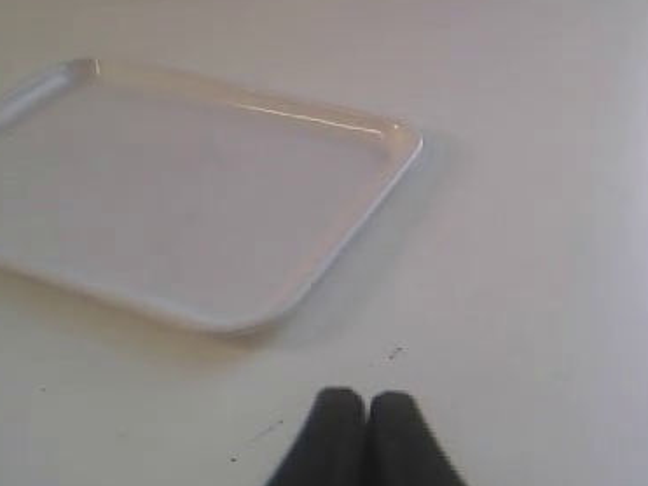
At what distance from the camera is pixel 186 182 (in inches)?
19.15

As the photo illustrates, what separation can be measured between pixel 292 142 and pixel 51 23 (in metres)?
0.29

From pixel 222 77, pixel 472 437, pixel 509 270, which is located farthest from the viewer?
pixel 222 77

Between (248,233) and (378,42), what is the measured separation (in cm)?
23.8

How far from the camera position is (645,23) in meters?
0.61

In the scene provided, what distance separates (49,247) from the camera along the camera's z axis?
446 millimetres

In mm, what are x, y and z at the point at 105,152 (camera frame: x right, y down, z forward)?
(-130, -54, 519)

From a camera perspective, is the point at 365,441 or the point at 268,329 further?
the point at 268,329

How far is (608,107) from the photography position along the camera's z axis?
0.52m

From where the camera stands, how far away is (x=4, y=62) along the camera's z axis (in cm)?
63.6

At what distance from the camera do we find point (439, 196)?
45.7cm

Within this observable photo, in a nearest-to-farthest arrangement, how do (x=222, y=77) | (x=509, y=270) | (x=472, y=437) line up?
(x=472, y=437)
(x=509, y=270)
(x=222, y=77)

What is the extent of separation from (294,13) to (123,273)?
1.070ft

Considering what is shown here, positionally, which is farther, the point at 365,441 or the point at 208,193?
the point at 208,193

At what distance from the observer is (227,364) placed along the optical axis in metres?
0.37

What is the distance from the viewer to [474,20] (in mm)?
640

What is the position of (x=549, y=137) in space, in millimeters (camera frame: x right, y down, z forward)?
(132, -62, 497)

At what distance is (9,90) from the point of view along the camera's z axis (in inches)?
22.56

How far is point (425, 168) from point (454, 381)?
16.3cm

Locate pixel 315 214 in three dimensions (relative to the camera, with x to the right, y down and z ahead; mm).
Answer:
(-5, -15, 452)

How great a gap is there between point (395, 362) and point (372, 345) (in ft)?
0.05

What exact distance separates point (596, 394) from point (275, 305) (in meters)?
0.14
